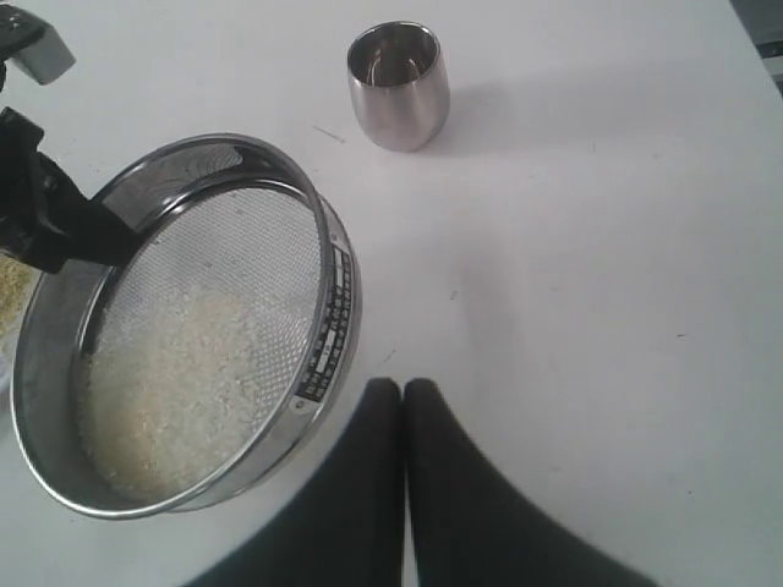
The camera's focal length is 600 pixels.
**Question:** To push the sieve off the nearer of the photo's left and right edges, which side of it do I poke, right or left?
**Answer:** right

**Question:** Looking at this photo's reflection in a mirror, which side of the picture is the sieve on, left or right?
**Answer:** right

